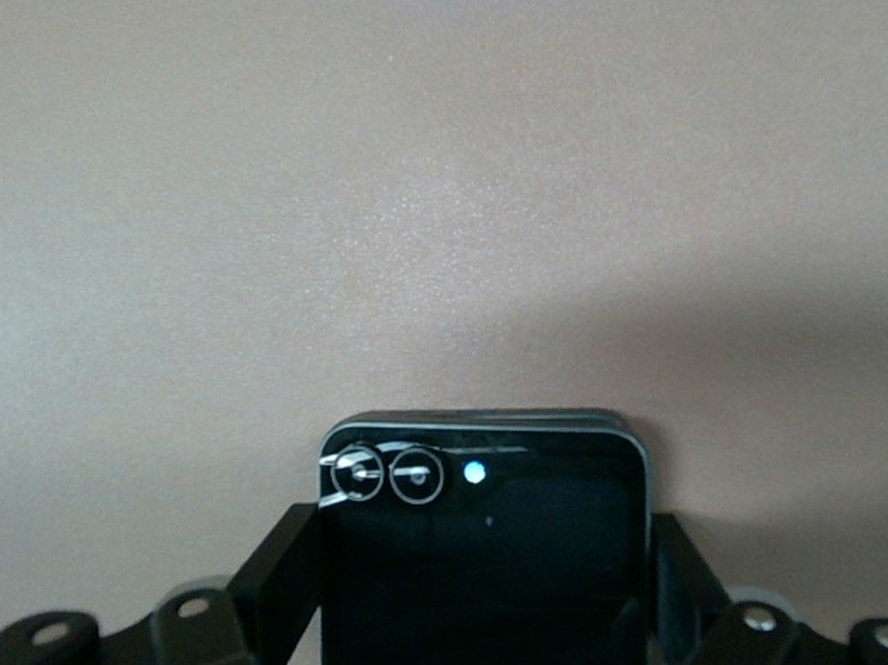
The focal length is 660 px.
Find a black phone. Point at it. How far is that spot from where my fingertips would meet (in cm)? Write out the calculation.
Where the fingertips would meet: pixel (491, 534), depth ~ 16.4 cm
Black phone: pixel (486, 573), depth ~ 14.0 cm
Forward = object depth - fingertip depth = 14.0 - 16.4 = -2.4 cm
Right of the fingertips ~ 0.1 cm
Down from the fingertips ~ 0.0 cm
Straight-line distance = sqrt(forward**2 + right**2 + down**2) = sqrt((-2.4)**2 + 0.1**2 + 0.0**2) = 2.4 cm
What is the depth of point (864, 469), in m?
0.142
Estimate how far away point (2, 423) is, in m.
0.177
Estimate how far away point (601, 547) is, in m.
0.138
